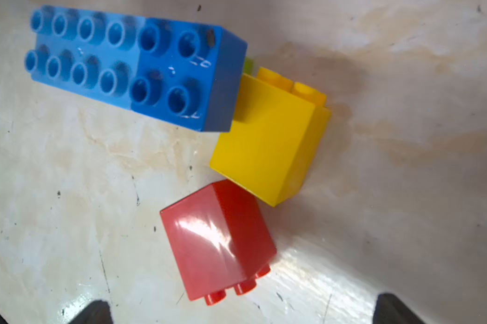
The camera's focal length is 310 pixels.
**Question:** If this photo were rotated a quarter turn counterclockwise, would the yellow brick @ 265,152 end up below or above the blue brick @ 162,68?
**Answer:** above

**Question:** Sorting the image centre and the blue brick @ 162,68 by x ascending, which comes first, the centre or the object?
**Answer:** the object

